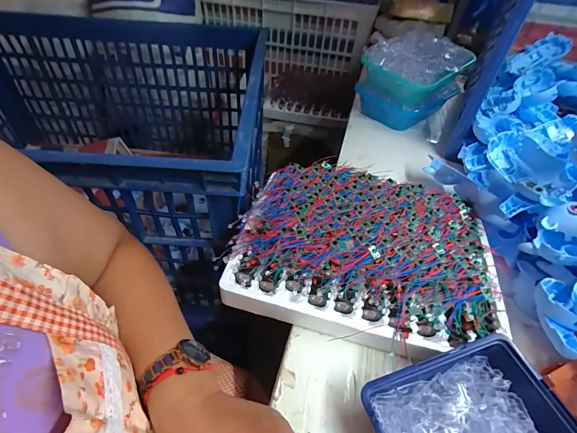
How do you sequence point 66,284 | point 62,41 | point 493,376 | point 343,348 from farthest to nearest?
point 62,41 > point 343,348 > point 493,376 > point 66,284

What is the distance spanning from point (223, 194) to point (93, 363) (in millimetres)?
264

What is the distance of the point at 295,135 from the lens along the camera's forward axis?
1.148m

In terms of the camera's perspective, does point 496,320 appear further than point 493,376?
Yes

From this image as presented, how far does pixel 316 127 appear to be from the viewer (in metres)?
1.112

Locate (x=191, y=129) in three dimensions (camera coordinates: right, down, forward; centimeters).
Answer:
(-36.8, -33.1, 116.1)

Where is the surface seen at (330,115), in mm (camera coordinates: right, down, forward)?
(145, -353, 1085)

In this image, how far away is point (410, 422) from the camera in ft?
1.011

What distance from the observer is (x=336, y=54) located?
1193 mm

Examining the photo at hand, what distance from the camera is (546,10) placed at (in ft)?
2.507

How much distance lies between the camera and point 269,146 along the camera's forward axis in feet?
4.007

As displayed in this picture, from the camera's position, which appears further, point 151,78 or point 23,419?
point 151,78

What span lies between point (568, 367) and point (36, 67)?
1.304m

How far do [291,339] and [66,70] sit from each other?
3.279 feet

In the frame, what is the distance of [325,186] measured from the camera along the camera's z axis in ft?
1.658

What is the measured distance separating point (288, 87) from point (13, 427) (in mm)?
1165

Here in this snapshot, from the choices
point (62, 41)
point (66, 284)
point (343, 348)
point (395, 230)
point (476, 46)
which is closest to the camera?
point (66, 284)

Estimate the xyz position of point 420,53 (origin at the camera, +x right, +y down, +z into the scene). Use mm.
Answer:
(292, -363, 698)

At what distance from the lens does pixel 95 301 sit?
23.9 cm

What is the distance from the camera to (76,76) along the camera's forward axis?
89.9cm

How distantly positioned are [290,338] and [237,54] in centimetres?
122.6

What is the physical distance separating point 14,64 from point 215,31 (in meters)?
0.615

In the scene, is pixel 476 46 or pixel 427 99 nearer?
pixel 427 99
